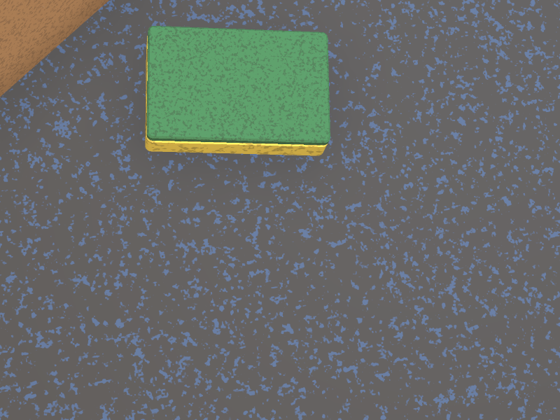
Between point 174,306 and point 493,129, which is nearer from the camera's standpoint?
point 174,306

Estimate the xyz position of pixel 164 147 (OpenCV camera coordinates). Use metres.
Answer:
(-0.062, -0.034, 0.755)

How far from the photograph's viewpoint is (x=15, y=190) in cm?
74.8

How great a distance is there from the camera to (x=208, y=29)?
29.89 inches

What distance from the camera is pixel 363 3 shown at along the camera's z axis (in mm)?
804

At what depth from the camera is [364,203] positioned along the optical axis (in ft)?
2.53

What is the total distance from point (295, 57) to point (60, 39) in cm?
13.0

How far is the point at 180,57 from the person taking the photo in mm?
753

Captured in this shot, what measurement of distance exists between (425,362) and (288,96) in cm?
16.1

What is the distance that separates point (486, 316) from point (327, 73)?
0.16 metres

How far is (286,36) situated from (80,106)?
119 millimetres

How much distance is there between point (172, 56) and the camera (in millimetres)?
752

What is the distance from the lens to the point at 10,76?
0.75m

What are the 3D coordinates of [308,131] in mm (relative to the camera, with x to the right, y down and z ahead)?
(15, -42, 751)

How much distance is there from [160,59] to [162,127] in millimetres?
39

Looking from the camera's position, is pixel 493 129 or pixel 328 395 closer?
pixel 328 395

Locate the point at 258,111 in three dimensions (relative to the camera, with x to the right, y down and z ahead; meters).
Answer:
(-0.011, -0.053, 0.751)

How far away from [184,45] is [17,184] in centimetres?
11.6

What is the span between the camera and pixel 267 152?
0.77 metres

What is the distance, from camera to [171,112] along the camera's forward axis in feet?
2.44
